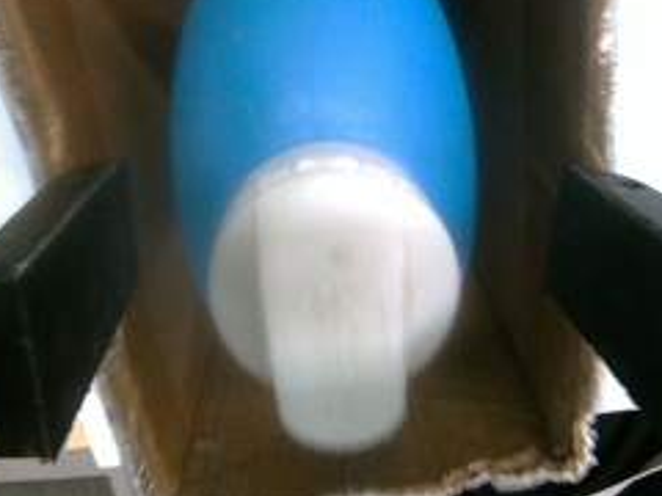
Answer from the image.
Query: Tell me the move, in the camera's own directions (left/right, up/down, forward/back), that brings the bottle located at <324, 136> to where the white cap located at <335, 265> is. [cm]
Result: 0.0 centimetres right, 1.6 centimetres down, 1.6 centimetres back
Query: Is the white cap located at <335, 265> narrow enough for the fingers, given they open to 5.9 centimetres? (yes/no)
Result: yes
